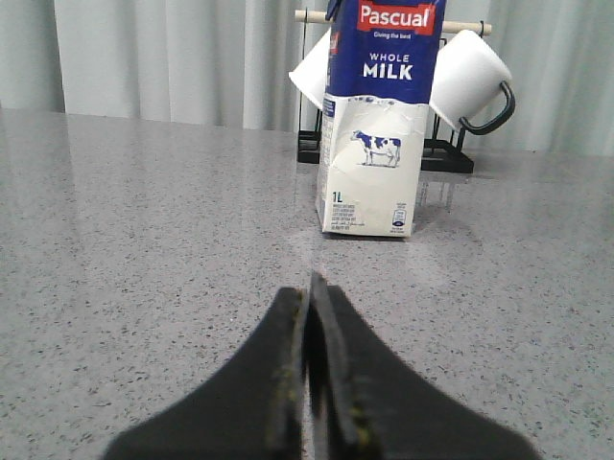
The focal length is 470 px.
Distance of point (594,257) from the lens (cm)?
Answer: 38.6 centimeters
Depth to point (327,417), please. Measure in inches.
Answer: 3.1 inches
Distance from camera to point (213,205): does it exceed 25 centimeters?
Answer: yes
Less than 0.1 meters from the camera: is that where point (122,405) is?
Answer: no
